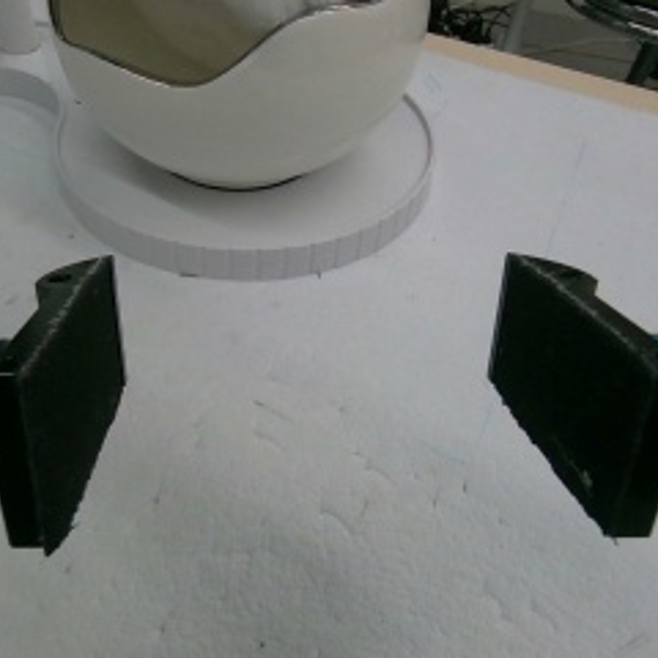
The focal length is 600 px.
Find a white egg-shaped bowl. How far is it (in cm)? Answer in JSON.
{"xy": [242, 130], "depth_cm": 18.7}
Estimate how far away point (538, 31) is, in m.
1.936
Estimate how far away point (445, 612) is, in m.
0.147
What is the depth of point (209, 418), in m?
0.182
